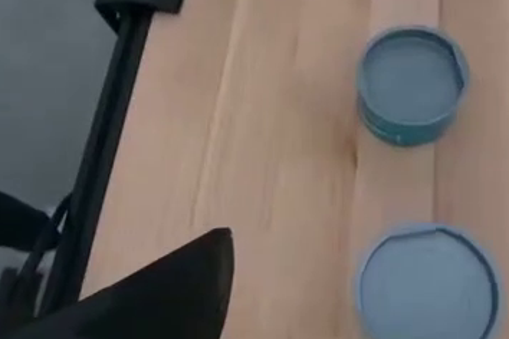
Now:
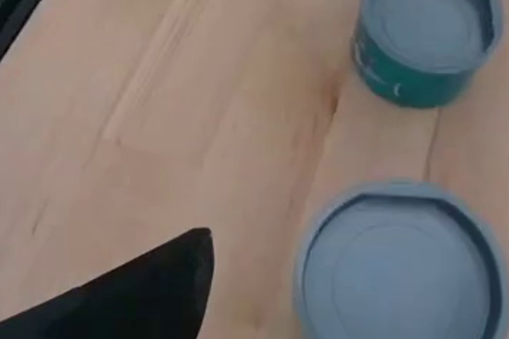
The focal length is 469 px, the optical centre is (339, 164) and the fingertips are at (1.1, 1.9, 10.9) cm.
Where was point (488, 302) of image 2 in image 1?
[490, 294]
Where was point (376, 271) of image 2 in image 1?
[410, 286]
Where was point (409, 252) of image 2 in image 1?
[430, 268]
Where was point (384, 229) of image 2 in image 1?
[410, 255]
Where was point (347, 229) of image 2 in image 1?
[385, 260]
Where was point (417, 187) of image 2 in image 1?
[428, 223]
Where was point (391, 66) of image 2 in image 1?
[391, 126]
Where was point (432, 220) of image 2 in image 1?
[442, 242]
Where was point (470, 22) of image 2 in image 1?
[444, 71]
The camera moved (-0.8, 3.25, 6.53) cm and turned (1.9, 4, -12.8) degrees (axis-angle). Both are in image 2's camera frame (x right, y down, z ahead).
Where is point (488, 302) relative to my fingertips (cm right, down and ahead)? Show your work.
Match in image 1: (490, 294)
Lens distortion: small
With the camera's turn undone = (490, 294) rotated by (-1.9, -4, 12.8) degrees = (423, 335)
Parallax in x = 423 − 488 = -65 px
Pixels from centre = 423 − 339 = 84 px
Depth = (focal length × move right − pixels from centre × move ahead) / parallax = (469 × (-0.8) − 84 × 6.53) / (-65) = (-375.2 − 548.52) / (-65) = -923.72 / (-65) = 14.2 cm
Right of the camera = (x − centre x) × depth / focal length = (488 − 339) × 14.2 / 469 = 4.5 cm
Down from the camera = (y − centre y) × depth / focal length = (302 − 164) × 14.2 / 469 = 4.2 cm
Offset = (right, down, depth) − fingertips = (4.5, 4.2, 14.2) − (1.1, 1.9, 10.9) = (3.4, 2.3, 3.3) cm
Would the fingertips close on that exact spot? no
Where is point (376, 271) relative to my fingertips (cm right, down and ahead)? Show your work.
Match in image 1: (410, 286)
Lens distortion: small
With the camera's turn undone = (410, 286) rotated by (-1.9, -4, 12.8) degrees = (347, 311)
Parallax in y = 311 − 271 = 40 px
Pixels from centre = 311 − 164 = 147 px
Depth = (focal length × move down − pixels from centre × move ahead) / parallax = (469 × 3.25 − 147 × 6.53) / 40 = (1524.25 − 959.91) / 40 = 564.34 / 40 = 14.1 cm
Right of the camera = (x − centre x) × depth / focal length = (376 − 339) × 14.1 / 469 = 1.1 cm
Down from the camera = (y − centre y) × depth / focal length = (271 − 164) × 14.1 / 469 = 3.2 cm
Offset = (right, down, depth) − fingertips = (1.1, 3.2, 14.1) − (1.1, 1.9, 10.9) = (0.0, 1.3, 3.2) cm
Would the fingertips close on that exact spot? no
